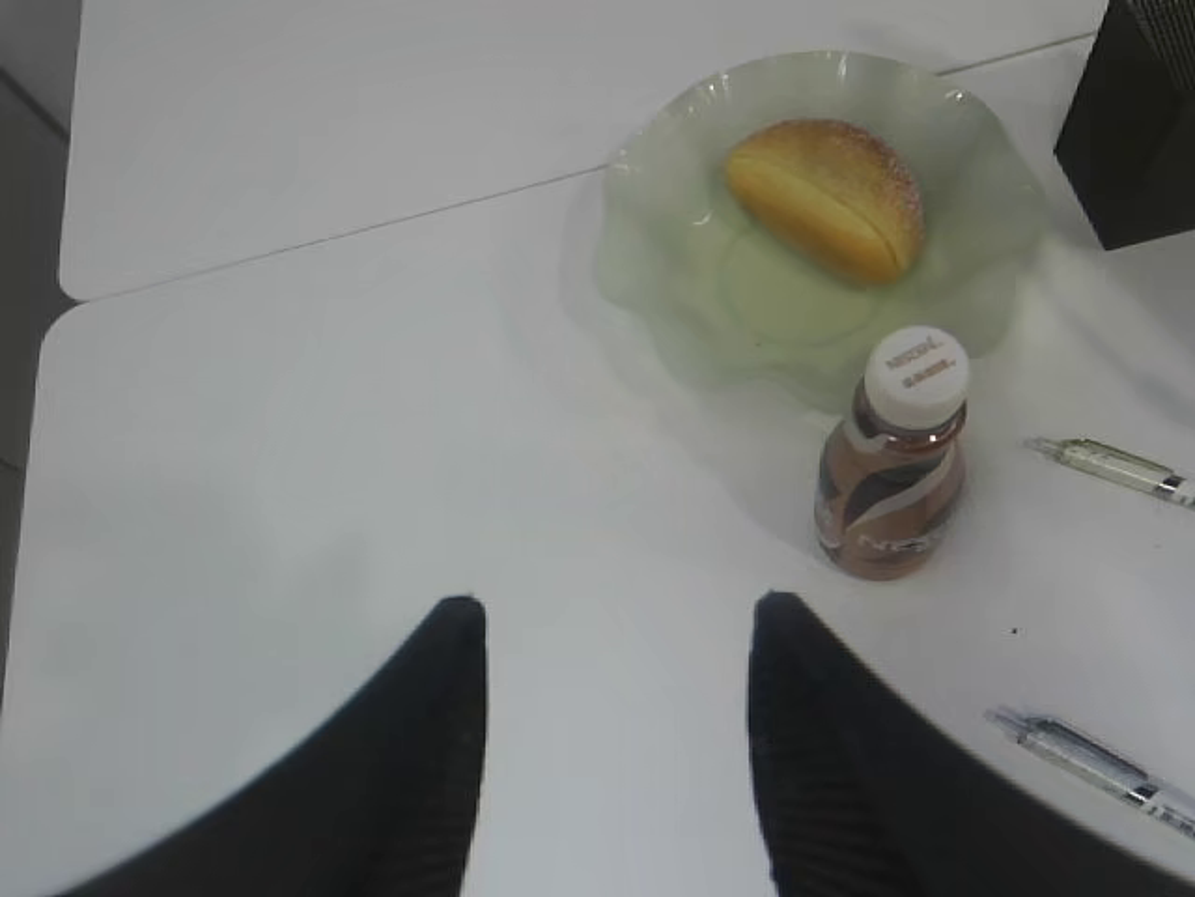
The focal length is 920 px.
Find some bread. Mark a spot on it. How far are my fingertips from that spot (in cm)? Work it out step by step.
Where the fingertips would meet: pixel (616, 661), depth ≈ 12.0 cm
Bread: pixel (818, 182), depth ≈ 46.8 cm
Forward = object depth - fingertip depth = 46.8 - 12.0 = 34.8 cm
Right of the fingertips ≈ 10.9 cm
Down from the fingertips ≈ -15.2 cm
Distance = sqrt(forward^2 + right^2 + down^2) = sqrt(34.8^2 + 10.9^2 + (-15.2)^2) = 39.5 cm
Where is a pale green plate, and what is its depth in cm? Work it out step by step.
Pixel: (732, 303)
Edge pixels: (607, 173), (1017, 272)
Span in pixels = sqrt((1017 - 607)^2 + (272 - 173)^2) = 422 px
Actual span ≈ 21.5 cm
Depth = focal length * actual span / span in pixels = 920 * 21.5 / 422 = 46.9 cm
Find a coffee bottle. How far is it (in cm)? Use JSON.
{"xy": [889, 477], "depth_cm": 33.8}
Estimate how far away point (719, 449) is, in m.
0.48
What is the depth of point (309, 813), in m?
0.07
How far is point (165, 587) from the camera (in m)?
0.50
